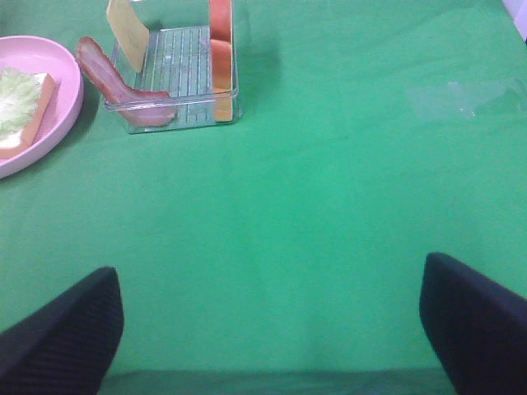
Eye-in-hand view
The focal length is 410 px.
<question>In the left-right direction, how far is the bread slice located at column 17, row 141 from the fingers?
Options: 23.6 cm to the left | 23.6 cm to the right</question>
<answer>23.6 cm to the left</answer>
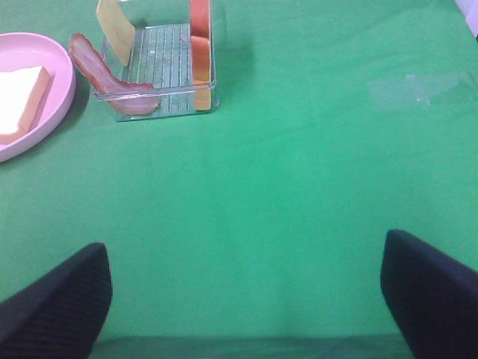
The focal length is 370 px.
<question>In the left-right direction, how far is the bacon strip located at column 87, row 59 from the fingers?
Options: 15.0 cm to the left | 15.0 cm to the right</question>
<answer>15.0 cm to the left</answer>
